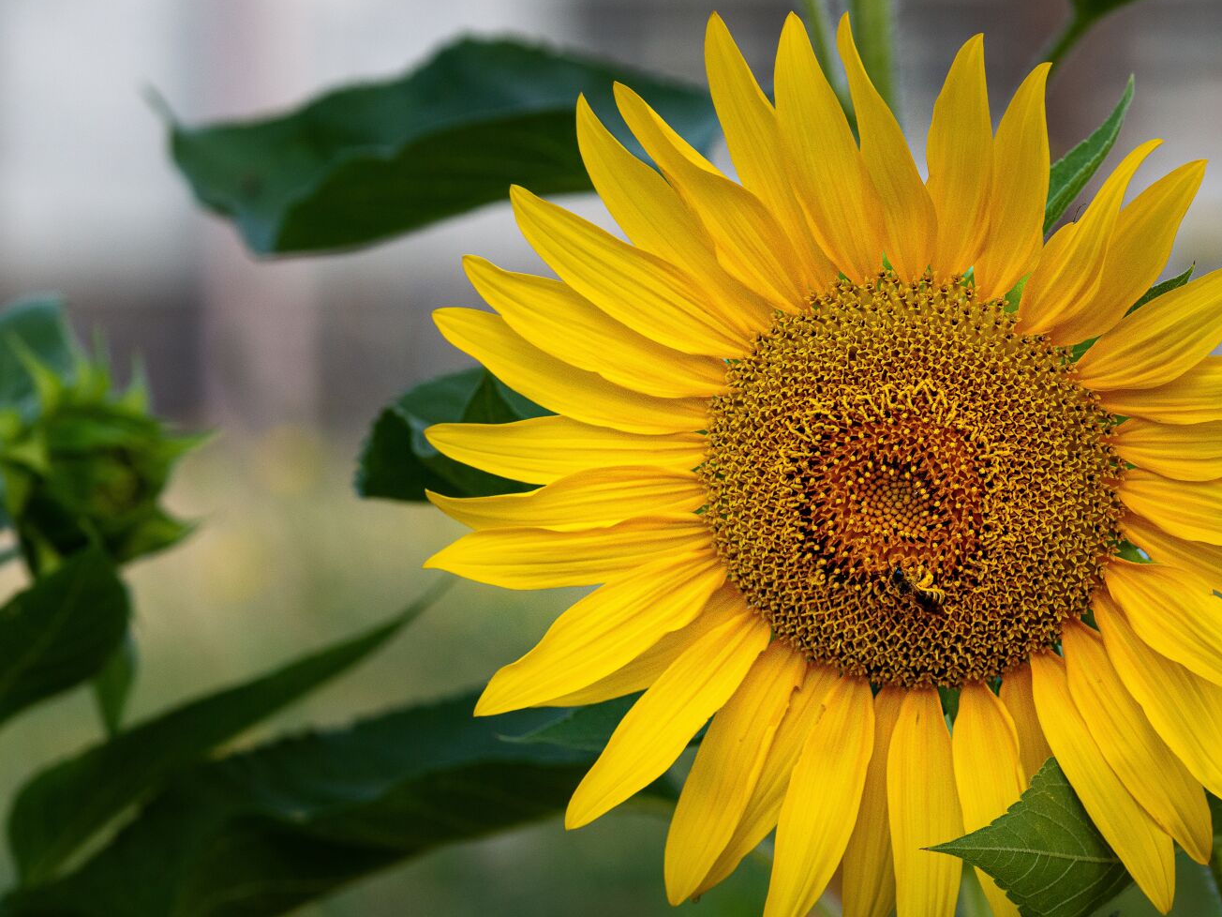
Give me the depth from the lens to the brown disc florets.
48.1 centimetres
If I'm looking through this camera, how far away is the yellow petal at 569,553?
48.0 centimetres
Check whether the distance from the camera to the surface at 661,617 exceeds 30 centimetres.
Yes
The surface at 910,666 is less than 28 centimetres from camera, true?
No
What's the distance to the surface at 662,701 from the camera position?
47.5 centimetres
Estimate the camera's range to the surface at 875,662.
48.0 centimetres
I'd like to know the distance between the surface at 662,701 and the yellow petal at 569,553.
3.8 centimetres
